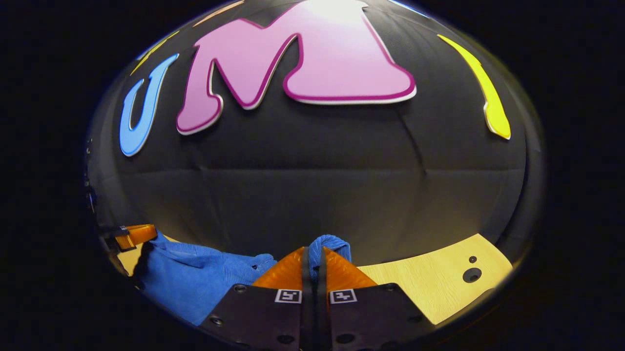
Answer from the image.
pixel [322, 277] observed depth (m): 0.080
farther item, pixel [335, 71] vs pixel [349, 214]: pixel [349, 214]
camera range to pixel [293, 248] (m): 0.247
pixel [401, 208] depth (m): 0.197
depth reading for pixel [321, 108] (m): 0.158
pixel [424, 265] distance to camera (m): 0.207
